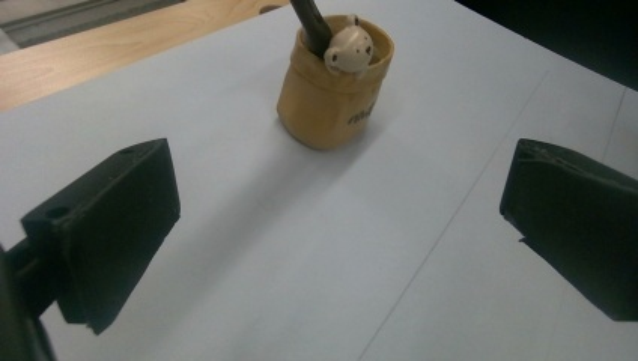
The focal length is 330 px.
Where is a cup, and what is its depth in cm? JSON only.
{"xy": [327, 101], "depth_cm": 23.3}
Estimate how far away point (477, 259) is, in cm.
24.0
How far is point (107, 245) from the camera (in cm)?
6.1
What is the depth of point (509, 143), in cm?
32.6
